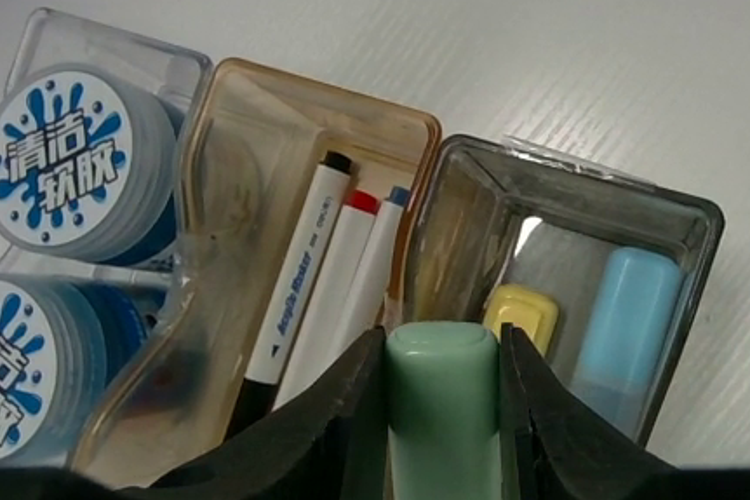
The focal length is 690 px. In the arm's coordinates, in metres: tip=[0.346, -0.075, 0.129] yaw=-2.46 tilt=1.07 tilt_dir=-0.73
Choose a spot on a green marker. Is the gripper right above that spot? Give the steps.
Green marker: pixel (441, 361)
Where the gripper would land: (445, 346)
Error right in the picture ≈ 0.005 m
Error up in the picture ≈ -0.004 m
Picture right, in the arm's axes = (cos(yaw), sin(yaw)) = (cos(-2.46), sin(-2.46)) = (-0.777, -0.630)
Picture up, in the arm's axes = (-sin(yaw), cos(yaw)) = (0.630, -0.777)
Move = error right · picture right + error up · picture up = 0.005 · (-0.777, -0.630) + (-0.004) · (0.630, -0.777) = (-0.006, 0.000) m
New position = tip + move = (0.346, -0.075) + (-0.006, 0.000) = (0.340, -0.075) m
Length of the move = √((-0.006)² + 0.000²) = 0.006 m
Lined up (within 0.02 m)? 0.006 < 0.02, so yes
